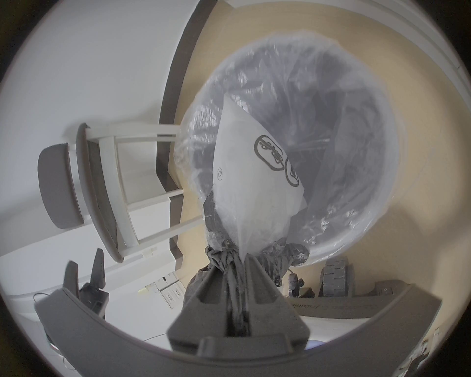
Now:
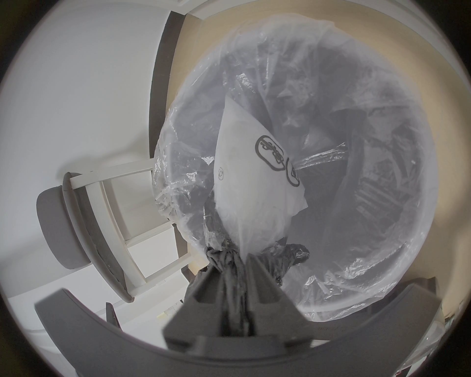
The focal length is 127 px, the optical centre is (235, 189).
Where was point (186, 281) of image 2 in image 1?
[173, 258]
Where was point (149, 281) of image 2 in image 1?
[141, 243]
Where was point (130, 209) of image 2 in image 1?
[130, 177]
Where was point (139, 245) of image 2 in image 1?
[135, 213]
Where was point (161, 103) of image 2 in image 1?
[179, 78]
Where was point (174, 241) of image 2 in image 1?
[168, 212]
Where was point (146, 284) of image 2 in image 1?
[138, 246]
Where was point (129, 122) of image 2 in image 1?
[145, 92]
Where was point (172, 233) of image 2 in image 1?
[168, 205]
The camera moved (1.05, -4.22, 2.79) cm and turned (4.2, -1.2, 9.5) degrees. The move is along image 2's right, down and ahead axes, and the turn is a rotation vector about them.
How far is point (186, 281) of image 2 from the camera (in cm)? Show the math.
Same point in image 1: (173, 258)
Lens distortion: too large to triangulate
Estimated depth ≈ 106.1 cm
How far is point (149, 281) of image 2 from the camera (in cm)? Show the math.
Same point in image 1: (141, 243)
Lens distortion: too large to triangulate
Estimated depth ≈ 28.5 cm
